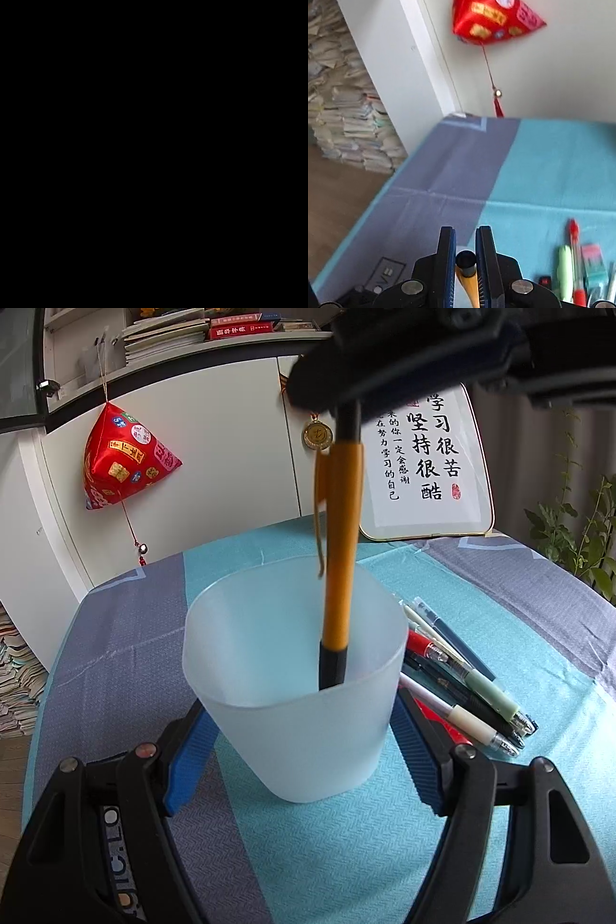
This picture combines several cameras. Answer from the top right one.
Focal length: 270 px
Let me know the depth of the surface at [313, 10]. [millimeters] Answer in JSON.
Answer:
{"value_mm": 847}
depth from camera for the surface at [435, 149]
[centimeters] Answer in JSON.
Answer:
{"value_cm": 46.8}
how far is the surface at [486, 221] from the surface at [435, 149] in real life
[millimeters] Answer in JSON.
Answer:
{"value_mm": 189}
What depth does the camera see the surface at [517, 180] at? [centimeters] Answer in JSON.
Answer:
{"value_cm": 35.7}
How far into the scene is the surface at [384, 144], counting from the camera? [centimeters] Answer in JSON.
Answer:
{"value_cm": 117.8}
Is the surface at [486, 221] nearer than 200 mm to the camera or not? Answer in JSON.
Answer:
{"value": false}
